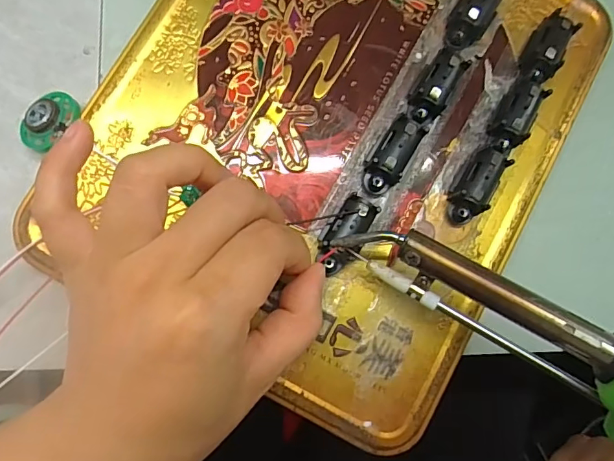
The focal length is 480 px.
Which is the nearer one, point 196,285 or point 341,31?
point 196,285

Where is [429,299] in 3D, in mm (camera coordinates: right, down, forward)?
(48, 27, 188)

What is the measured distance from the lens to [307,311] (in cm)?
18.3

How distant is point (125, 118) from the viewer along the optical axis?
20.7 centimetres

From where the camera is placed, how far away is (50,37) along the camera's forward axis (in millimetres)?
221

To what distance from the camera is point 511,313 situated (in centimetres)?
17.1

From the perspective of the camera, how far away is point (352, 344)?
20.5 centimetres

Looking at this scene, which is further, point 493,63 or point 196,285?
point 493,63

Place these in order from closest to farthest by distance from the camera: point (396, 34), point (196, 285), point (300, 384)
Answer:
point (196, 285) → point (300, 384) → point (396, 34)

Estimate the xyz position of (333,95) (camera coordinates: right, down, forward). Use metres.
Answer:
(0.012, -0.060, 0.216)

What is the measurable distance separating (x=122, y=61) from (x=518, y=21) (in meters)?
0.183

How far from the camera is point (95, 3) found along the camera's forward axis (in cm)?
22.4

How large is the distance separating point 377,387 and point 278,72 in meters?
0.143

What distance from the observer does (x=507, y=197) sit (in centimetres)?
22.1

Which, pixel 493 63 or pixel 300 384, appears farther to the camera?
pixel 493 63

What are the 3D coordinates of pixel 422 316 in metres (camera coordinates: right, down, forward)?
(0.050, 0.038, 0.210)

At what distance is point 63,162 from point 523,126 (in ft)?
0.604

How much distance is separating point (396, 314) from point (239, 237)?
0.090 meters

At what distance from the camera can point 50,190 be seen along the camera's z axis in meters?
0.154

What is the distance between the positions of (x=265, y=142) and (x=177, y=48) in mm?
57

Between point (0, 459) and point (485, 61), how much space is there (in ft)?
0.828

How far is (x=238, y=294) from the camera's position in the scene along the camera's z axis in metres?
0.144

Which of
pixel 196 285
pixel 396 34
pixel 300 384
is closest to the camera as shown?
pixel 196 285
